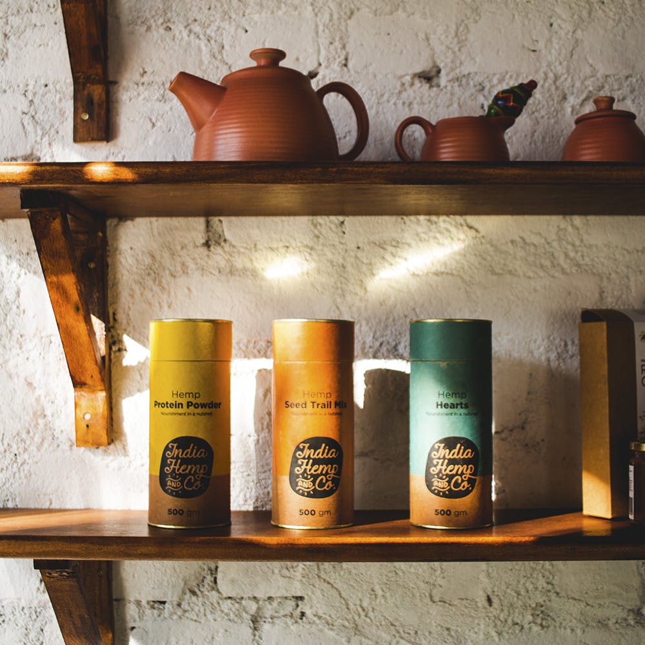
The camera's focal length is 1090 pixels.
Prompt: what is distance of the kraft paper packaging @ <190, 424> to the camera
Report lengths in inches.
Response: The depth is 45.8 inches.

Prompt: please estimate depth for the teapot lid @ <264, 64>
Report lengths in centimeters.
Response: Estimated at 117.8 centimeters.

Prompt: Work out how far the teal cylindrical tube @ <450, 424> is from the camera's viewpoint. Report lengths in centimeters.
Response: The depth is 115.7 centimeters.

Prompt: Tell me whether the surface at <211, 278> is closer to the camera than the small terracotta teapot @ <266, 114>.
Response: no

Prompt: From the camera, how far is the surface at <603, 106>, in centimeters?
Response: 121.8 centimeters.

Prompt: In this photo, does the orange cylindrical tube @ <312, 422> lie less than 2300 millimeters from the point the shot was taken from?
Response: yes

